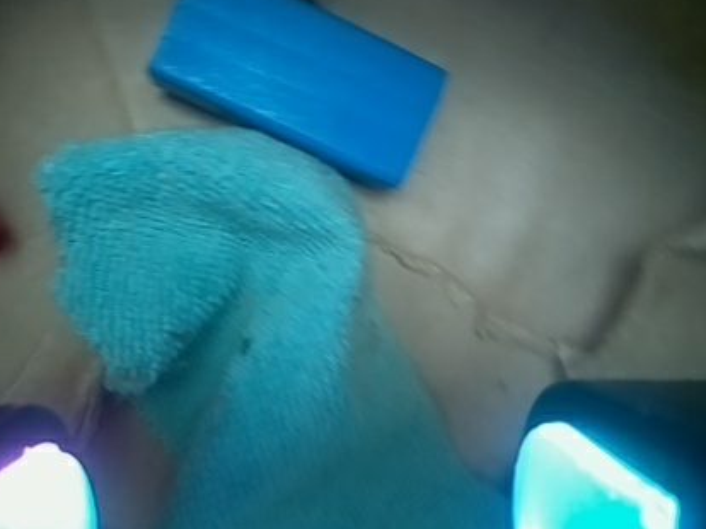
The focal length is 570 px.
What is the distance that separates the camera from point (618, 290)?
0.497ft

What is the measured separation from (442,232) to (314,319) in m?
0.044

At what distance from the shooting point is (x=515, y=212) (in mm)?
149

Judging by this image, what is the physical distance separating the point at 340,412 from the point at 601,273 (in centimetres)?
7.7

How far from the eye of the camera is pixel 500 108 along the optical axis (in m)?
0.147

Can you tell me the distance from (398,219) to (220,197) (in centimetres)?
4.8

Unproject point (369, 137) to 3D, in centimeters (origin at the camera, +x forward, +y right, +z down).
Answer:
(12.6, 0.4, -2.8)

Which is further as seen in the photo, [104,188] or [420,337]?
[420,337]

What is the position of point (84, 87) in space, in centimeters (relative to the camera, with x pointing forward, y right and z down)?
(13.1, -6.7, -4.4)

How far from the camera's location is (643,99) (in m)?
0.148

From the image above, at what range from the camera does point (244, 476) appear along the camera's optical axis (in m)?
0.116

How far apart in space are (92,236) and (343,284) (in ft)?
0.175

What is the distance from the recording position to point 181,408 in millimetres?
133

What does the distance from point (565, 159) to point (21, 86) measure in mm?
140

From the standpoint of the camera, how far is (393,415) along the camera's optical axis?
13.9cm

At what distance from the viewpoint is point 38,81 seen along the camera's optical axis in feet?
0.425

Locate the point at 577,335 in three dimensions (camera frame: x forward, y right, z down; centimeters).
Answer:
(15.0, 5.7, 1.8)

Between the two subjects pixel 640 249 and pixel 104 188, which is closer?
pixel 104 188

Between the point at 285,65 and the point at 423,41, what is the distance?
0.040 metres

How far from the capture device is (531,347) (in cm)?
14.9
